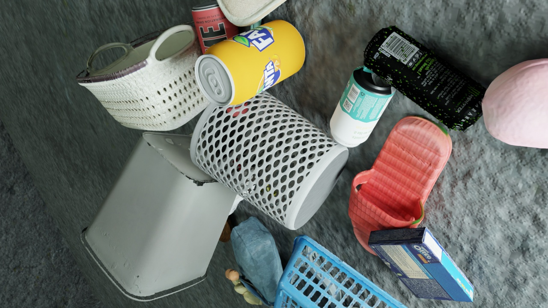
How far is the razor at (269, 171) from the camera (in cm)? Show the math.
Opposite edges: (271, 144), (270, 202)
Real size across the line of sight ≈ 10.8 cm
Size in the image = √((271 - 270)² + (202 - 144)²) = 58 px
Focal length ≈ 390 px
Depth = focal length · real size / size in the image = 390 · 10.8 / 58 = 72.6 cm
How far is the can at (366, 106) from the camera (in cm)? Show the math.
Opposite edges: (377, 76), (337, 142)
Real size across the line of sight ≈ 9.7 cm
Size in the image = √((377 - 337)² + (142 - 76)²) = 77 px
Depth = focal length · real size / size in the image = 390 · 9.7 / 77 = 49.1 cm
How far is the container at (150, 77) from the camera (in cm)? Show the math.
Opposite edges: (76, 79), (195, 79)
Real size across the line of sight ≈ 20.6 cm
Size in the image = 195 - 76 = 119 px
Depth = focal length · real size / size in the image = 390 · 20.6 / 119 = 67.5 cm
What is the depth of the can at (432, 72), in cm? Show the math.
Opposite edges: (370, 40), (481, 116)
Real size across the line of sight ≈ 14.4 cm
Size in the image = √((481 - 370)² + (116 - 40)²) = 135 px
Depth = focal length · real size / size in the image = 390 · 14.4 / 135 = 41.6 cm
